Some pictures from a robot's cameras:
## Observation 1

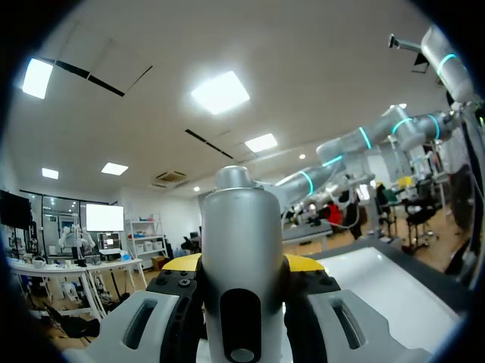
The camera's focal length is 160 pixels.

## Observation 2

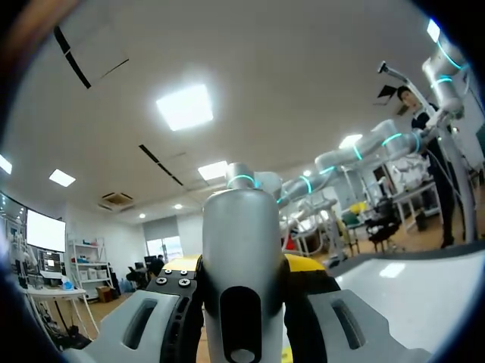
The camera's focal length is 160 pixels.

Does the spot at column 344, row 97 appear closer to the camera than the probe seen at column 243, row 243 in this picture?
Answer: Nope
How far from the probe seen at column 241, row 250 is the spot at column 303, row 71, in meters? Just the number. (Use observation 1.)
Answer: 2.32
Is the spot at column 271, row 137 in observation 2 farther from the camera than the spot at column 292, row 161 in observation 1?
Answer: Nope
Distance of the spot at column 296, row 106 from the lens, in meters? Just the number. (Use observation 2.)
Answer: 2.18
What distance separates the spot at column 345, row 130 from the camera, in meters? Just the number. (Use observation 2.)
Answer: 3.12
